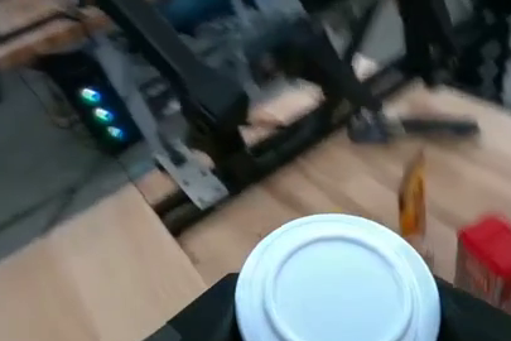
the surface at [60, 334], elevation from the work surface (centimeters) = 0
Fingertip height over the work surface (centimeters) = 15
